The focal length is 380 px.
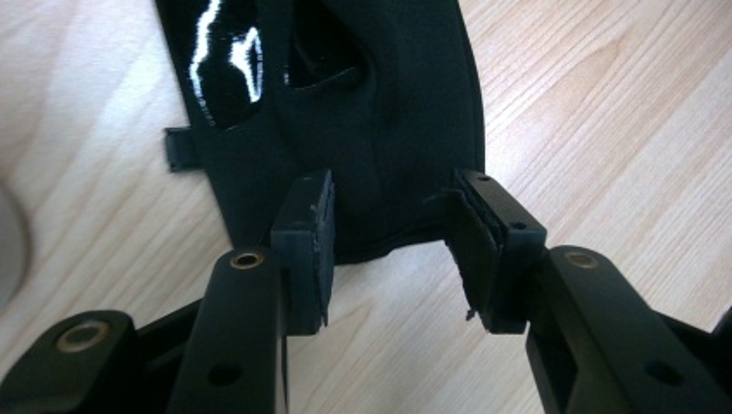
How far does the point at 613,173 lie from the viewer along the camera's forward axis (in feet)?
0.495

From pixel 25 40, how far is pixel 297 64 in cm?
8.1

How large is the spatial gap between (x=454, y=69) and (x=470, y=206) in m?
0.051

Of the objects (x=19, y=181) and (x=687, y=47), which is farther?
(x=687, y=47)

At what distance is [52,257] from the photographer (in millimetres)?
111

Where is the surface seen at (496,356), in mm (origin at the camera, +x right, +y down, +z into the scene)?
(50, 57, 142)

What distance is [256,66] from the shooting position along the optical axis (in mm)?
105

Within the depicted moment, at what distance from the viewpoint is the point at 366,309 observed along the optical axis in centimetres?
13.1

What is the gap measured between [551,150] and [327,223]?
0.101 m

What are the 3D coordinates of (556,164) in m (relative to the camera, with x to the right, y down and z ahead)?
(0.074, -0.017, 0.146)

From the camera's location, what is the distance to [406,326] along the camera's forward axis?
135mm

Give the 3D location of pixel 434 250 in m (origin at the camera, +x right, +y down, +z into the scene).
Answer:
(0.025, 0.016, 0.136)

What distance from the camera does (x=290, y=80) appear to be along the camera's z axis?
106 millimetres

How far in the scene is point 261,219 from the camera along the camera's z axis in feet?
0.354

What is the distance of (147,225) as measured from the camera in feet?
0.382

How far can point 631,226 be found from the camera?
15.3 centimetres

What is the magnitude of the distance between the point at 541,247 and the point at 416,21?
7.6cm

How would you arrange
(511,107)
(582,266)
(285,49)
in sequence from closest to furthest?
(582,266) → (285,49) → (511,107)

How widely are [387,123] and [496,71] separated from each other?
0.056 meters

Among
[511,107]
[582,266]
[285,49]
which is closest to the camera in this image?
[582,266]

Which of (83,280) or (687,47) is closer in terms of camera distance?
(83,280)

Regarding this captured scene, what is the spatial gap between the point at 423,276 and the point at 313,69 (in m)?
0.079
